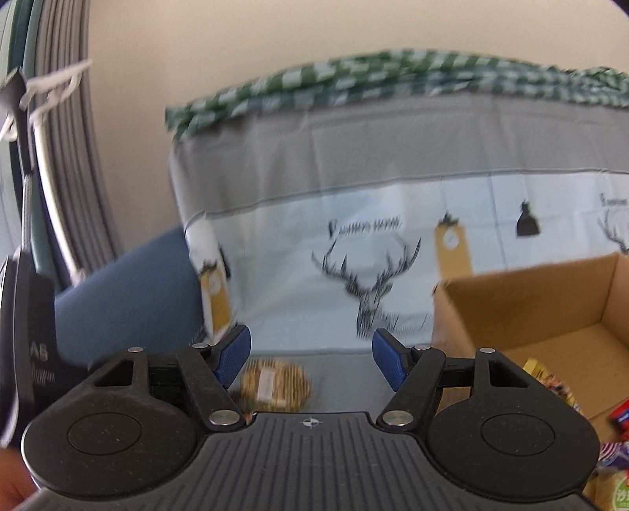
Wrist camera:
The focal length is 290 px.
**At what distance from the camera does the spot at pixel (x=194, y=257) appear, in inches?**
17.7 in, roughly.

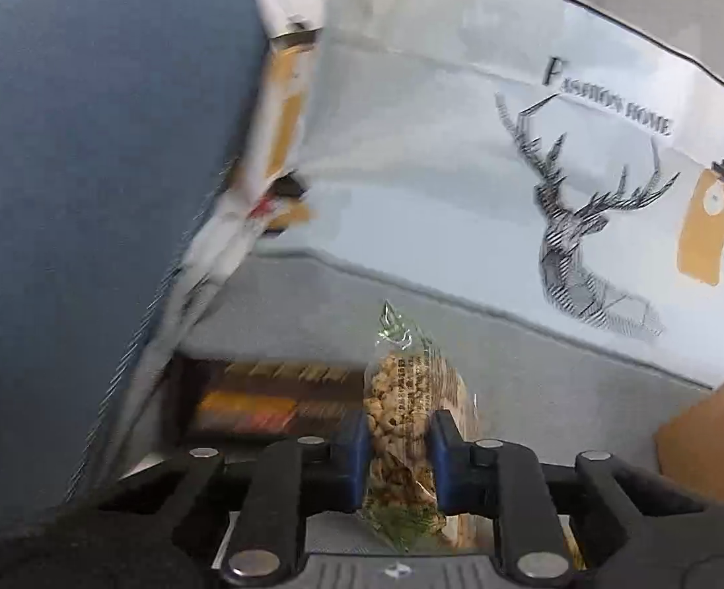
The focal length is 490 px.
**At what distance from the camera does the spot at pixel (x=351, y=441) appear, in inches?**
4.3 in, roughly.

